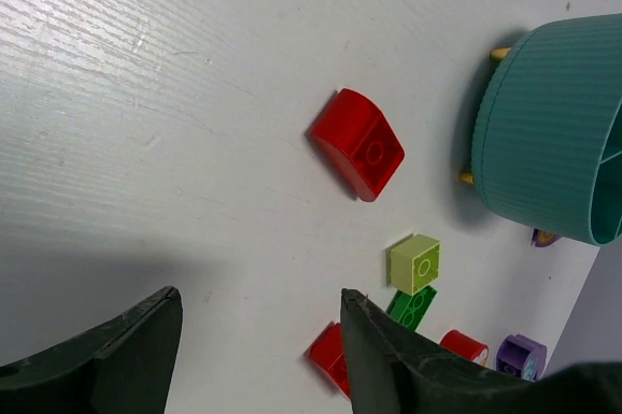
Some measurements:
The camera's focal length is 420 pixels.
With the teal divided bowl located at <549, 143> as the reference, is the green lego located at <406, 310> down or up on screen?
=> down
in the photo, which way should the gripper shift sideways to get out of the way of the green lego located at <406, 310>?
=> left
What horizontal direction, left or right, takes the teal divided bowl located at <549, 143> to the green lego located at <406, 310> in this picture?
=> left
